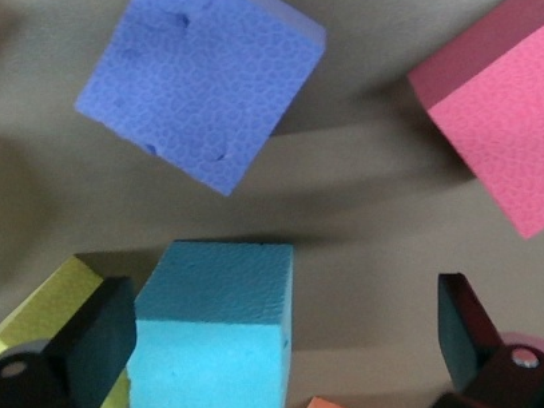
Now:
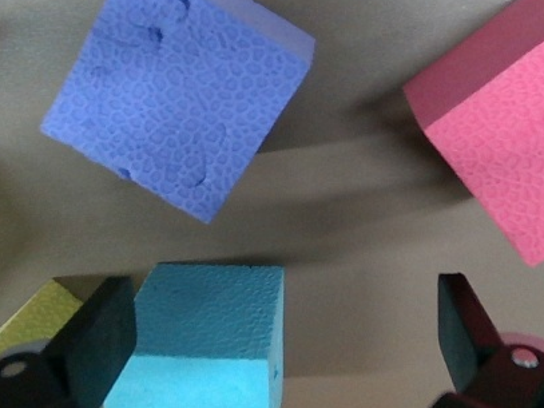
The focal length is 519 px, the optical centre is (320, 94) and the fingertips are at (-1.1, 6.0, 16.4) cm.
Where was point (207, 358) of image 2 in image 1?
[224, 323]
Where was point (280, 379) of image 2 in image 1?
[289, 349]
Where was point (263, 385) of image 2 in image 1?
[276, 350]
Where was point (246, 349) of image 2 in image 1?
[260, 316]
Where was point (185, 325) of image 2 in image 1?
[202, 295]
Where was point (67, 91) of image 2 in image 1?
[100, 72]
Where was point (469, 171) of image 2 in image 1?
[469, 149]
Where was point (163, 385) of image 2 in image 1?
[183, 349]
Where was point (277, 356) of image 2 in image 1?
[287, 326]
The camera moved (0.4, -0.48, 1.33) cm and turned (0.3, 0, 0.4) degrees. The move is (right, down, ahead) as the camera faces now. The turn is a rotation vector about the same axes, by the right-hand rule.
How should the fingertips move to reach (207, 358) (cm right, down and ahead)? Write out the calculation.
In image 1: (224, 323)
Lens distortion: small
With the camera's turn undone = (224, 323) rotated by (-0.3, 0, -0.4) degrees = (225, 327)
Shift in y = 327 − 358 = -31 px
Pixels from centre = 327 − 94 = 233 px
Depth = (focal length × move down − pixels from centre × move ahead) / shift = (519 × (-0.48) − 233 × 1.33) / (-31) = (-249.12 − 309.89) / (-31) = -559.01 / (-31) = 18.0 cm
Right of the camera ≈ -4.0 cm
Down from the camera ≈ 9.3 cm
Offset = (right, down, depth) − fingertips = (-4.0, 9.3, 18.0) − (-1.1, 6.0, 16.4) = (-2.9, 3.3, 1.6) cm
Between the fingers? no
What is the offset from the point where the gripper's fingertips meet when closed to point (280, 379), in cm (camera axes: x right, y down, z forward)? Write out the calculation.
In image 1: (289, 349)
Lens distortion: small
With the camera's turn undone = (289, 349) rotated by (-0.3, 0, -0.4) degrees = (291, 353)
Shift in y = 353 − 379 = -26 px
Pixels from centre = 353 − 94 = 259 px
Depth = (focal length × move down − pixels from centre × move ahead) / shift = (519 × (-0.48) − 259 × 1.33) / (-26) = (-249.12 − 344.47) / (-26) = -593.59 / (-26) = 22.8 cm
Right of the camera = (x − centre x) × depth / focal length = (280 − 320) × 22.8 / 519 = -1.8 cm
Down from the camera = (y − centre y) × depth / focal length = (379 − 94) × 22.8 / 519 = 12.5 cm
Offset = (right, down, depth) − fingertips = (-1.8, 12.5, 22.8) − (-1.1, 6.0, 16.4) = (-0.7, 6.5, 6.4) cm
Between the fingers? no
